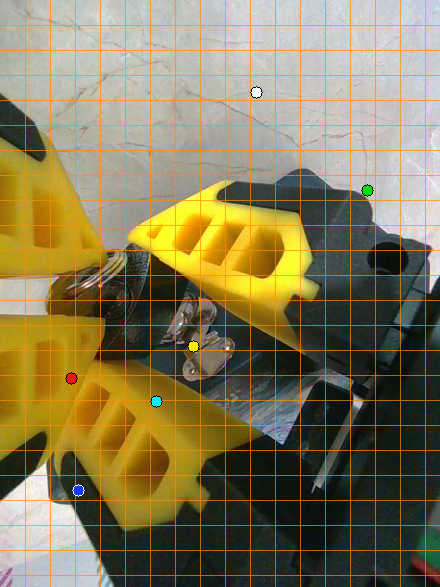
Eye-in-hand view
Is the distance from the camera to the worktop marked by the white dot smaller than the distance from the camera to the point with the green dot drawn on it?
Yes
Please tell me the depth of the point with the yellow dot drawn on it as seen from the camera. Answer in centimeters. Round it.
12 centimeters
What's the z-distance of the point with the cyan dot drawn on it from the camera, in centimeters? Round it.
7 centimeters
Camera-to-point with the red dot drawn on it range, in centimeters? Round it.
7 centimeters
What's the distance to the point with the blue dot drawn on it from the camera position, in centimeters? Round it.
7 centimeters
